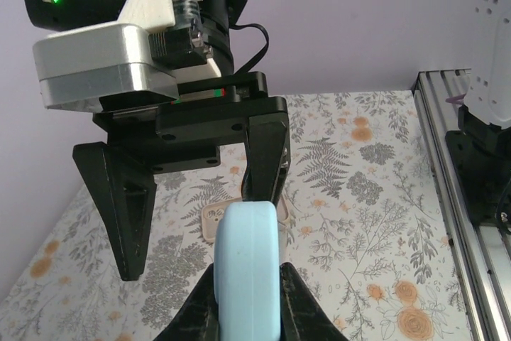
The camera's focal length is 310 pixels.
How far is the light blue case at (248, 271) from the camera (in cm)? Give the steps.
Physical size ≈ 1.4 cm
Endpoints: (214, 272), (278, 271)
Size in the image = √((278 − 214)² + (272 − 271)²) = 64 px
Distance from the camera = focal length × physical size ÷ size in the image = 310 × 1.4 ÷ 64 = 6.8 cm
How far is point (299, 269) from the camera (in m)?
0.459
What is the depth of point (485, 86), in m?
0.360
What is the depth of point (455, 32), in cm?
63.9
